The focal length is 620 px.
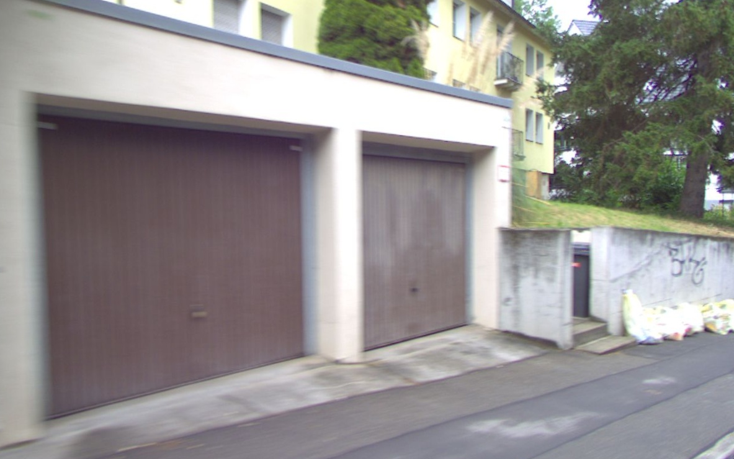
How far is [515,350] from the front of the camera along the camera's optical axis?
7718mm

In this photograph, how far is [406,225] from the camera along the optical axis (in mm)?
7467

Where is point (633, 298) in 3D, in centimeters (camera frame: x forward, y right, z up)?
(966, 382, -98)

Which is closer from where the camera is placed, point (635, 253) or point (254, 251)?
point (254, 251)

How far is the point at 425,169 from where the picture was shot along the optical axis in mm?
7811

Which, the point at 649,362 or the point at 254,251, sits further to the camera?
the point at 649,362

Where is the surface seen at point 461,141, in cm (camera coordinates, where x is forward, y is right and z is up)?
(808, 115, 106)

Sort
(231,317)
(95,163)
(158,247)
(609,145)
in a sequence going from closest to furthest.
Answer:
(95,163)
(158,247)
(231,317)
(609,145)

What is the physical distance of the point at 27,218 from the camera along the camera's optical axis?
3.98 metres

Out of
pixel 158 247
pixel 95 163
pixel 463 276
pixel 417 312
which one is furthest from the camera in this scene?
pixel 463 276

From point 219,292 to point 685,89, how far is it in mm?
21054

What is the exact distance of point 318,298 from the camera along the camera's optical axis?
626 cm

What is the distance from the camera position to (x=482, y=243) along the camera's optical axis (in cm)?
870

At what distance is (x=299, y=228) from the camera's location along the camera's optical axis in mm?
6097

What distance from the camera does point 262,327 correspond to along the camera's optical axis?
5.69 meters

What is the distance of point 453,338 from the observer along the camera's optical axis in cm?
780

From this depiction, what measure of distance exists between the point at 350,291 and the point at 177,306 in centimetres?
191

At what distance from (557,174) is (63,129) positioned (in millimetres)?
35941

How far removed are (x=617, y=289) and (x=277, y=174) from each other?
579 cm

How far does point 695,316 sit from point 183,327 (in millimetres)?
8838

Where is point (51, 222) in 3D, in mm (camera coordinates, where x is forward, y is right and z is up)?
(4109, -2237, 55)

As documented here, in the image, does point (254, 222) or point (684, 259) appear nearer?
point (254, 222)

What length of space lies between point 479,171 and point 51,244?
597 centimetres
